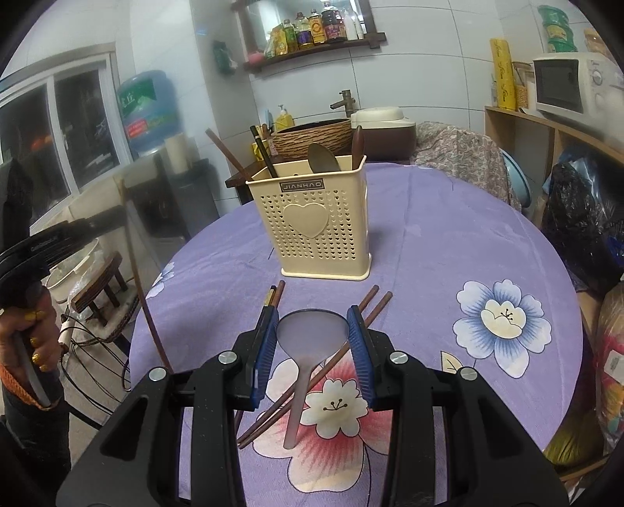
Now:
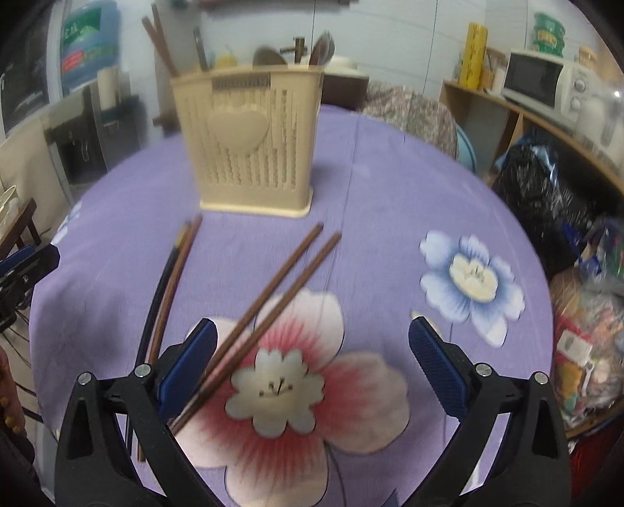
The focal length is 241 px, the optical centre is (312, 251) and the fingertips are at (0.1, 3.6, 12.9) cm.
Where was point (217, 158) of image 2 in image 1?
[292, 240]
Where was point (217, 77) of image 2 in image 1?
[283, 181]
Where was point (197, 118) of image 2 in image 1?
[272, 211]
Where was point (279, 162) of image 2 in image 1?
[340, 241]
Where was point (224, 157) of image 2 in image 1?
[298, 239]
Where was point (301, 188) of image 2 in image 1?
[360, 257]
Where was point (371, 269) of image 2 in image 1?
[415, 320]
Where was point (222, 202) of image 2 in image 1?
[300, 270]
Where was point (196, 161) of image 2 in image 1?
[276, 242]
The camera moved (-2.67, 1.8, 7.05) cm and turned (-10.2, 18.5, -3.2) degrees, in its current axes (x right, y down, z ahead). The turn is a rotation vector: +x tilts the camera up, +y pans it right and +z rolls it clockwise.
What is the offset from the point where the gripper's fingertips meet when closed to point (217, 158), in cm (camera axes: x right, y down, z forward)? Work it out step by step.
In image 1: (292, 240)
Lens distortion: too large to triangulate
Depth by eye ≈ 21.0 cm
Right of the camera ≈ -9.3 cm
Down from the camera ≈ -9.2 cm
From the fingertips = (right, down, depth) - fingertips = (-9.3, -9.2, 21.0) - (0.1, 3.6, 12.9) = (-9.4, -12.8, 8.1) cm
Between the fingers? no
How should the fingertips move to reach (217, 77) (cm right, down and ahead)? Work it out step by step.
In image 1: (283, 181)
Lens distortion: too large to triangulate
Depth by eye ≈ 14.8 cm
Right of the camera ≈ -7.9 cm
Down from the camera ≈ -14.5 cm
From the fingertips = (right, down, depth) - fingertips = (-7.9, -14.5, 14.8) - (0.1, 3.6, 12.9) = (-8.0, -18.1, 1.9) cm
Between the fingers? no
